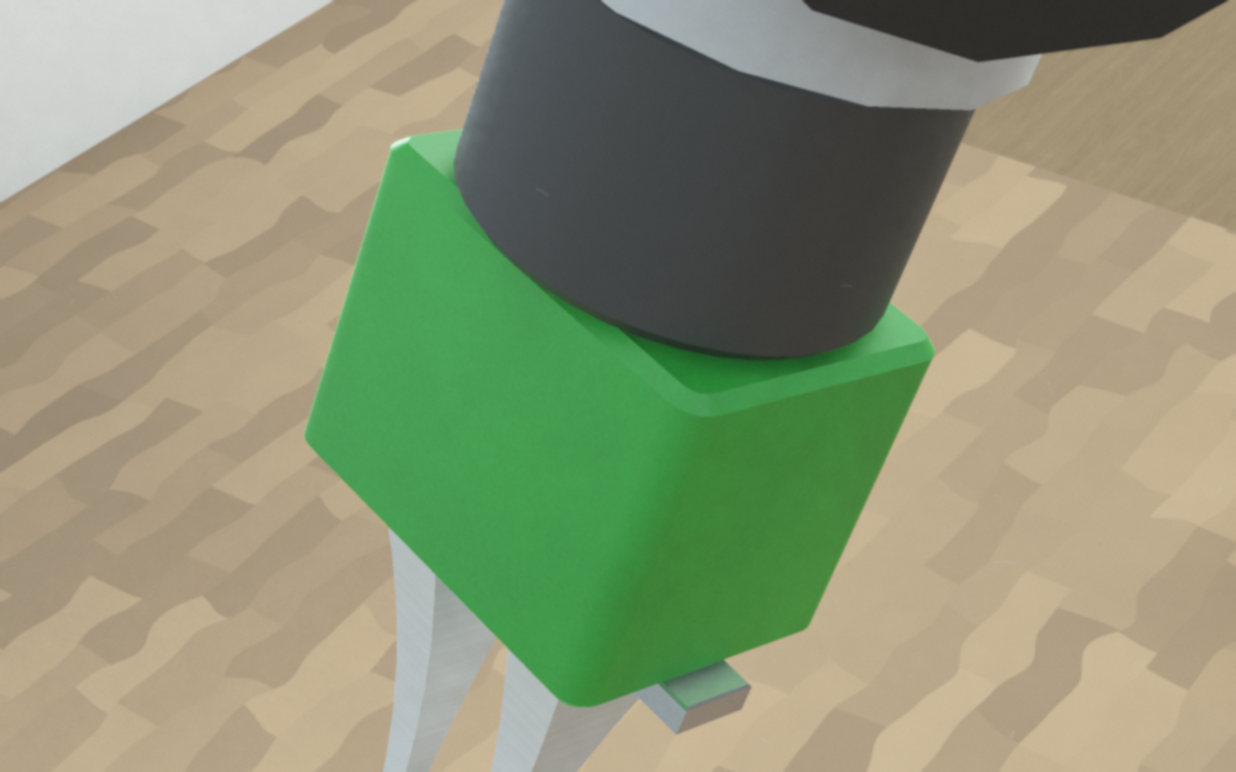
Taking depth into account, pixel <350, 411> and pixel <1235, 103> are 2644 millimetres apart.
In this image, the depth of pixel <350, 411> is roughly 399 millimetres.
The range from the camera to pixel <818, 619> is 922 millimetres.
The difference in camera distance, pixel <835, 592> minus pixel <510, 719>, is 519 millimetres.
From the camera's viewpoint, the closer of pixel <997, 178> and pixel <152, 659> is pixel <152, 659>.
The distance from the camera to pixel <1235, 103> is 2903 millimetres.
